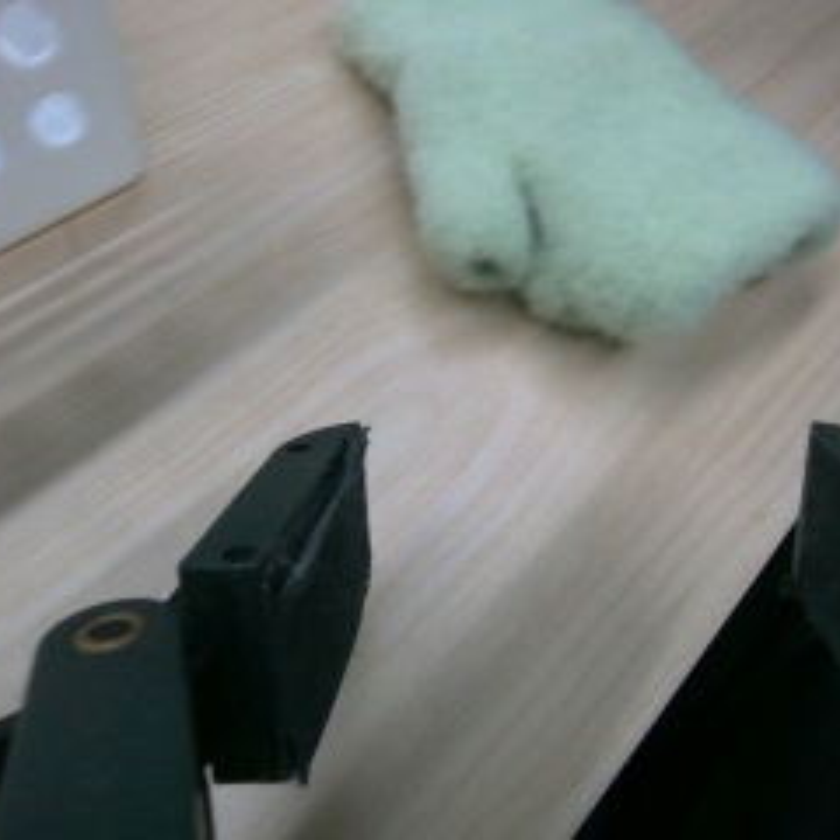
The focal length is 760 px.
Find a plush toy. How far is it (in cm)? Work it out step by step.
Position in the image: (614, 194)
Edges: (407, 169), (827, 169)
Size in pixels = 827 - 407 = 420 px
Real size ≈ 8.2 cm
Depth = focal length · real size / size in pixels = 760 · 8.2 / 420 = 14.8 cm
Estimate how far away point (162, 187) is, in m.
0.148
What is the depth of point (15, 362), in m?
0.124
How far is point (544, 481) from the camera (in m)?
0.132
